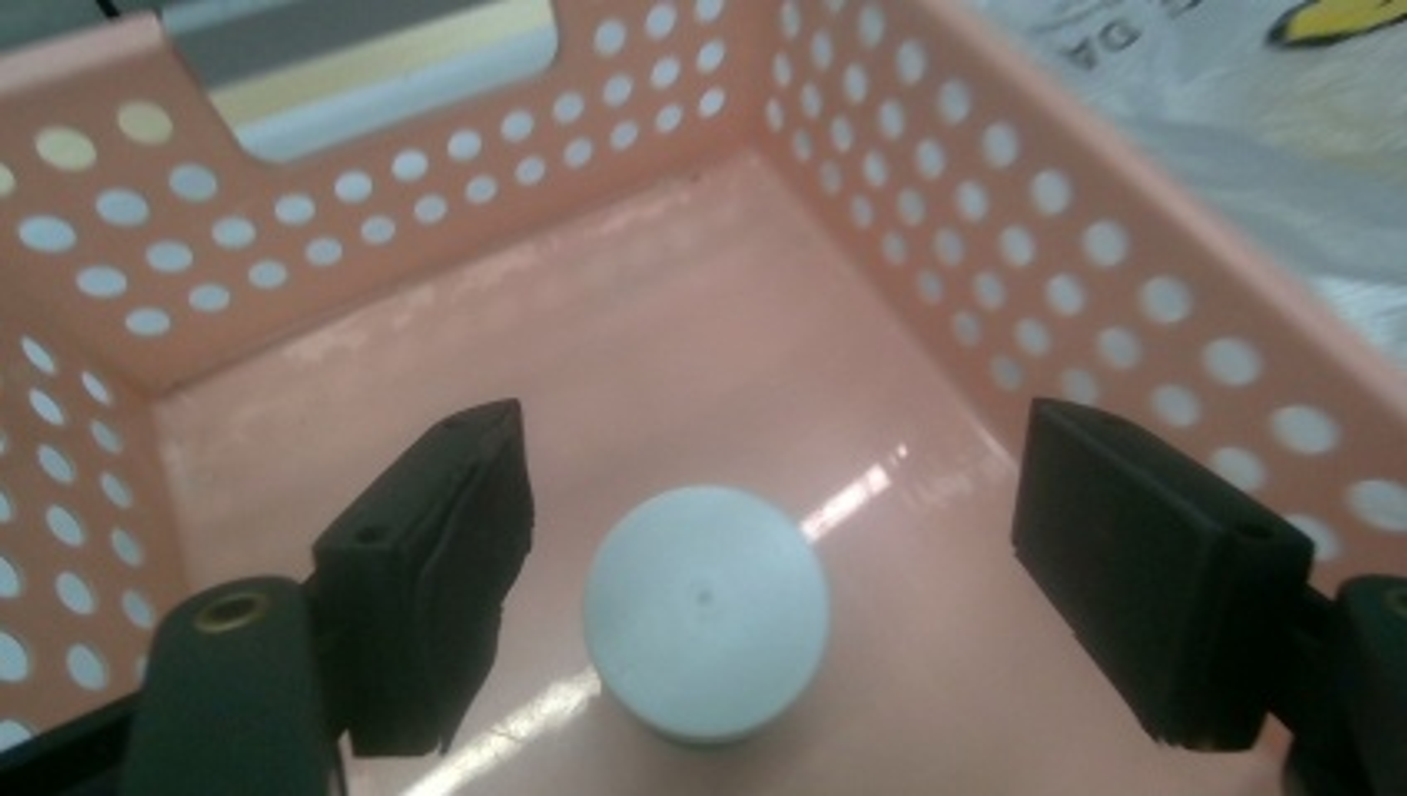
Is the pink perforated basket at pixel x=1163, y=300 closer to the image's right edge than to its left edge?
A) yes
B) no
A
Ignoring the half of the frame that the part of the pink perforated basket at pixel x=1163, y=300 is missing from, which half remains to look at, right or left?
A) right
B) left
A
